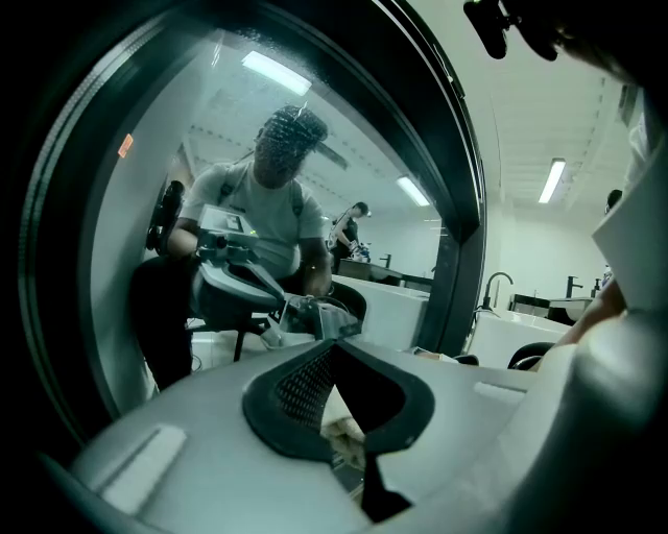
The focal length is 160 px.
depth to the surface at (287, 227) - 0.495m
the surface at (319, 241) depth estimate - 0.534m
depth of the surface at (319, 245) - 0.535m
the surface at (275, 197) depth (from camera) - 0.446m
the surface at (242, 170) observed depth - 0.381m
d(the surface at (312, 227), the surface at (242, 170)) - 0.282m
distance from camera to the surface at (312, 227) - 0.522m
